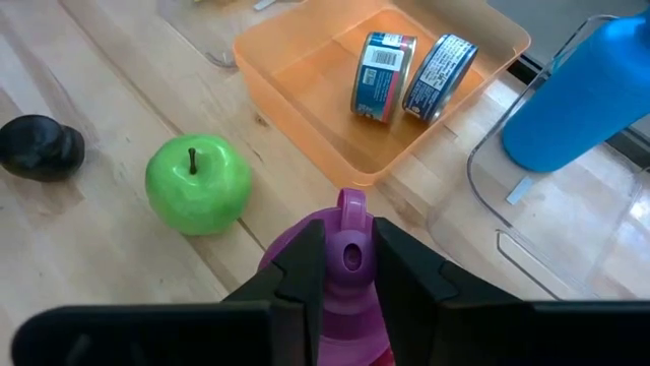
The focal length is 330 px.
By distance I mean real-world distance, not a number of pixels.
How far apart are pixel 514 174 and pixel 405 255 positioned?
322mm

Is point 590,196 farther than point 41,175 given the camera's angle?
Yes

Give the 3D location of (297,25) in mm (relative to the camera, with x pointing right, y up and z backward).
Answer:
(-28, 162, -346)

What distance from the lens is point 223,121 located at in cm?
34.2

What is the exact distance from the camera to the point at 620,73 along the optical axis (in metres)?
0.232

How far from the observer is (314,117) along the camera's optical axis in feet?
1.157

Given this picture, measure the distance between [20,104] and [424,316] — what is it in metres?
0.433

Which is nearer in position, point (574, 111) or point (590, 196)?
point (574, 111)

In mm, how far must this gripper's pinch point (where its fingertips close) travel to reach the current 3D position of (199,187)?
164

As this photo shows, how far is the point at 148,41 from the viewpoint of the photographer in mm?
379

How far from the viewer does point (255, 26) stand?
1.013ft

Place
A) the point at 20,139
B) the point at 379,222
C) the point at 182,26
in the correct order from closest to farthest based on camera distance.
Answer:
the point at 379,222 → the point at 20,139 → the point at 182,26

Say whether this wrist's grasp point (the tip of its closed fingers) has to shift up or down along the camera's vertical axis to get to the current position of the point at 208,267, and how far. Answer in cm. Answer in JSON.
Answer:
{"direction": "down", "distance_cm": 5.6}

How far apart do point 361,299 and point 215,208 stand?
16.6 cm

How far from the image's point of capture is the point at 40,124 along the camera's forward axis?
0.268 metres

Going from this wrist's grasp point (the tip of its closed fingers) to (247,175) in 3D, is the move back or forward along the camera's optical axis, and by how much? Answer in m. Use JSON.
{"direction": "forward", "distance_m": 0.153}

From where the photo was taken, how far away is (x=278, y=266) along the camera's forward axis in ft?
0.235

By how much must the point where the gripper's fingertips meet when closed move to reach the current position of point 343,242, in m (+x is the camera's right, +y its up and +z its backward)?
(-0.004, 0.000, 0.011)

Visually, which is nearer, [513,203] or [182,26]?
[513,203]

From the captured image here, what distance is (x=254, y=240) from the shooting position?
293 millimetres

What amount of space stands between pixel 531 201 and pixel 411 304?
0.324m

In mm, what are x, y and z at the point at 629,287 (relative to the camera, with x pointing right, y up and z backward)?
(281, -98, -300)

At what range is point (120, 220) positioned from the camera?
0.290 metres

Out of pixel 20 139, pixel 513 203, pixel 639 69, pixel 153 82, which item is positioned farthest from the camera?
pixel 153 82

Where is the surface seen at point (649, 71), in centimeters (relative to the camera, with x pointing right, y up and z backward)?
(22.3, 7.4, -22.4)

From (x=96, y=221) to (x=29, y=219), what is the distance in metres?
0.056

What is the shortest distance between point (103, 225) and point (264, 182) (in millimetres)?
145
